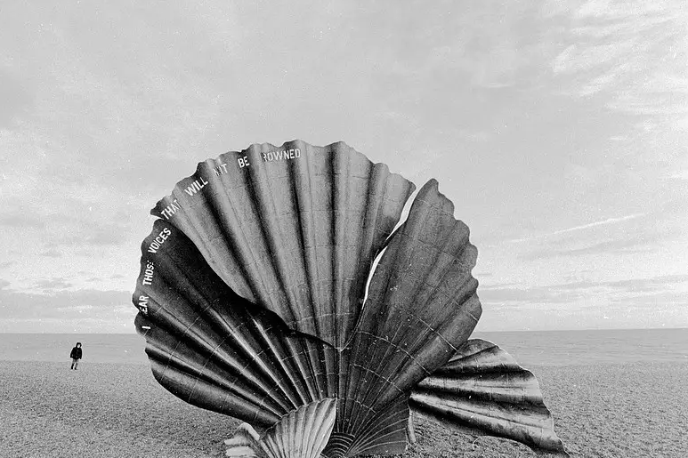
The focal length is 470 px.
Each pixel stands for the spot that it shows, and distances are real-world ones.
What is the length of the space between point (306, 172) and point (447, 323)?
74.0 inches

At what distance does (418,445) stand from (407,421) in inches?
30.8

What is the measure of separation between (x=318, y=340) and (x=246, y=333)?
665 millimetres

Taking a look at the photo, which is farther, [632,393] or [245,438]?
[632,393]

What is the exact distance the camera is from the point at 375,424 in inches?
163

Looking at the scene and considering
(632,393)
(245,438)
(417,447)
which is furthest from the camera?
(632,393)

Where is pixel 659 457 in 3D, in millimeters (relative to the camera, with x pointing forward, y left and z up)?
(5142, -3341, -2436)

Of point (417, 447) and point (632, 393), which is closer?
point (417, 447)

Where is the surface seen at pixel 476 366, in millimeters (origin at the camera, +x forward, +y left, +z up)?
(4640, -1287, -1353)

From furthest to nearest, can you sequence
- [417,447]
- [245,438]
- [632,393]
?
[632,393], [417,447], [245,438]

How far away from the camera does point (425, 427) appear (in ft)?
18.3

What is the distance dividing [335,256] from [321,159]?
3.13 feet

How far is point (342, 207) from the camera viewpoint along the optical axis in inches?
172

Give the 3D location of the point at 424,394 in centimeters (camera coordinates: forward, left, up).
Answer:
(463, -78, -163)

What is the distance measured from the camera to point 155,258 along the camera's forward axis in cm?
429

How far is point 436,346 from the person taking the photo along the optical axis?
13.7 ft

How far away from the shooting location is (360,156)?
15.0 feet

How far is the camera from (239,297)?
4.09 metres

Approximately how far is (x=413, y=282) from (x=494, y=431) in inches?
61.6

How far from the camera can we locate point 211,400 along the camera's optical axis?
409 centimetres

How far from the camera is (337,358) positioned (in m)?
4.06

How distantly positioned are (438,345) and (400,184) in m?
1.54

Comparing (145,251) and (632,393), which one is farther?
(632,393)
